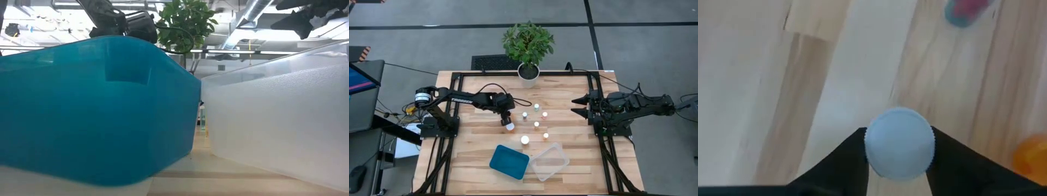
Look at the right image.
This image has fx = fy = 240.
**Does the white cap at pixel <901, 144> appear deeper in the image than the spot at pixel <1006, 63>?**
no

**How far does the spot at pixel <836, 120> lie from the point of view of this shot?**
16.1 centimeters

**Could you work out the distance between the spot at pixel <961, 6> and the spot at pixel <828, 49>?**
8.7 centimeters

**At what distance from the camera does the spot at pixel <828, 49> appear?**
16.5 centimeters

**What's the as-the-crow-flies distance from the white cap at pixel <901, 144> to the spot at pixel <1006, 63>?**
10.8 centimeters

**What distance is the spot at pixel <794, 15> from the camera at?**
16.8 centimeters

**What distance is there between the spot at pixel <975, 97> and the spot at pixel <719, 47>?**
17.9 centimeters

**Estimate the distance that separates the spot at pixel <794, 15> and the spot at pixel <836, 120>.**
7.9 centimeters

